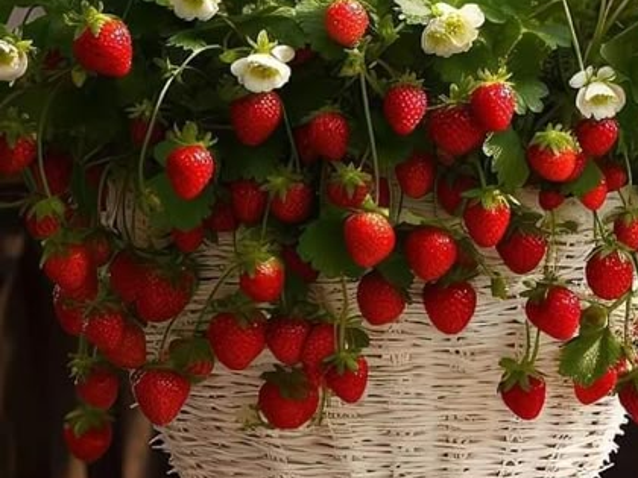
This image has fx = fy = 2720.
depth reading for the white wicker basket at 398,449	1.6 metres
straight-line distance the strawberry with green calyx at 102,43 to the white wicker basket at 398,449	0.3 metres
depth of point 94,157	1.6 metres
